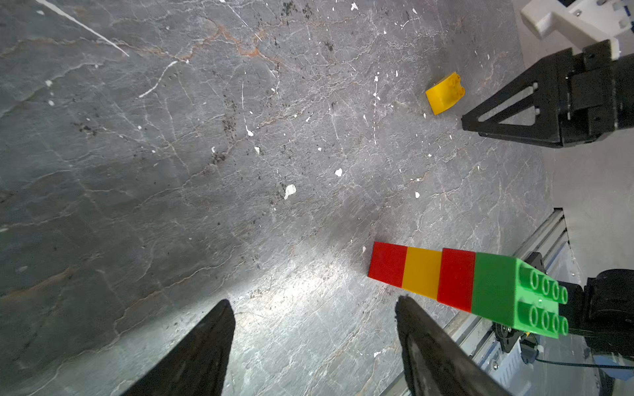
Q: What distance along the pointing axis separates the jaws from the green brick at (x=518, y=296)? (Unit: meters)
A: About 0.012 m
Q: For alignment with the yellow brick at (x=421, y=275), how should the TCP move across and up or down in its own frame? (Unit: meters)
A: 0.076 m to the right and 0.037 m down
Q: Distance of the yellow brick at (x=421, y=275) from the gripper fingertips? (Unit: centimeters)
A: About 10.1 cm
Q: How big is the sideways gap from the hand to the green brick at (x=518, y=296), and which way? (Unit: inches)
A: 3.9 in to the right
